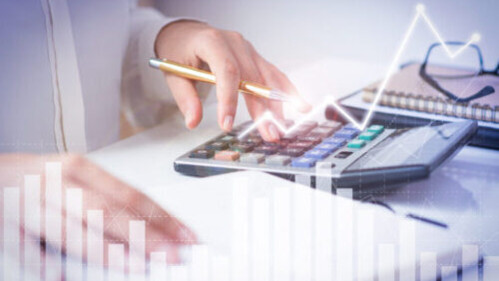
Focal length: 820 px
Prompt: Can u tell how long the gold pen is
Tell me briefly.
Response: Tip to tip, the gold pen measures about 12.1 cm.

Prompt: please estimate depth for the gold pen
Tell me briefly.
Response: The gold pen lies at roughly 67.7 cm from the camera.

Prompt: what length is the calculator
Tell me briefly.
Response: The actual length of the calculator is close to 22.1 cm.

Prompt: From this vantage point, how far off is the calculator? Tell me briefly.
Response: From where the picture was taken, the calculator is about 61.3 cm away.

